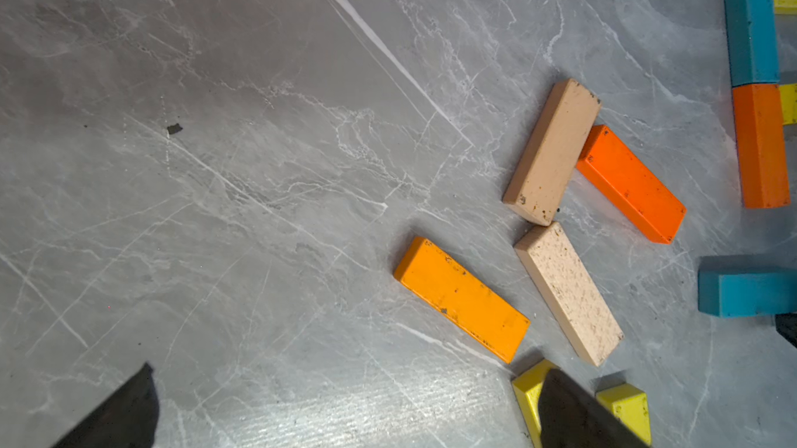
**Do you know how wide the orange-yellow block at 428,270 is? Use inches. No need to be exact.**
about 1 inch

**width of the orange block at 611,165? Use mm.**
about 33 millimetres

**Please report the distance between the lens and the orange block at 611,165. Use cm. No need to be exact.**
about 26 centimetres

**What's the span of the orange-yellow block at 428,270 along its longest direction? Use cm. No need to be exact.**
about 9 centimetres

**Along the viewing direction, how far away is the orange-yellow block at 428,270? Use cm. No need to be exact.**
about 22 centimetres

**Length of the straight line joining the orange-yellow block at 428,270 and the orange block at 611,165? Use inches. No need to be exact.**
about 6 inches

